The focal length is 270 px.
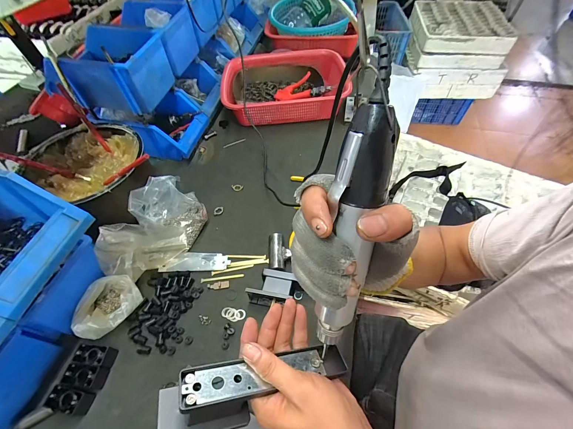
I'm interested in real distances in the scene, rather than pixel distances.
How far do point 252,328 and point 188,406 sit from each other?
88mm

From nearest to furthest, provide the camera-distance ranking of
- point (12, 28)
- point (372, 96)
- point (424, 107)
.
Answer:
point (372, 96) → point (12, 28) → point (424, 107)

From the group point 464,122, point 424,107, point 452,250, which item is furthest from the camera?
point 464,122

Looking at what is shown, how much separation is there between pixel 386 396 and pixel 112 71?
0.79m

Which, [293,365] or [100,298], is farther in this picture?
[100,298]

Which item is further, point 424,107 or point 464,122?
point 464,122

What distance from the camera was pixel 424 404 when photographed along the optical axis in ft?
1.27

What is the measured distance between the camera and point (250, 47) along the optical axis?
1.01 metres

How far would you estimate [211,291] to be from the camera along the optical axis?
1.671ft

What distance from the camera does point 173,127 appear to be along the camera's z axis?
781 millimetres

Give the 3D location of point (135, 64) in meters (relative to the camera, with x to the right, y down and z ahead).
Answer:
(-0.305, -0.303, 0.549)

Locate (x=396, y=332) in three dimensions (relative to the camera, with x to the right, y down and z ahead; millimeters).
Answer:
(227, 242, 561)

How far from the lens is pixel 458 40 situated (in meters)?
1.54

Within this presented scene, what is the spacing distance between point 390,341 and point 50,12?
5.697ft

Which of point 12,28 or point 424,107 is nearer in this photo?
point 12,28

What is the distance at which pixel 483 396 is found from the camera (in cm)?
29.1

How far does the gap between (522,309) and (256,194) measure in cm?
50.7

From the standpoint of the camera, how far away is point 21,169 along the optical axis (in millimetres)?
540

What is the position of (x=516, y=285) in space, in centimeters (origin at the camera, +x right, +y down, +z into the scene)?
(24.9, 7.7, 29.5)

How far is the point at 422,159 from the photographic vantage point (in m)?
0.89

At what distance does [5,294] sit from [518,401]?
0.55 m

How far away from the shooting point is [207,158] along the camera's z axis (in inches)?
28.70

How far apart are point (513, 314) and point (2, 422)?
26.99 inches
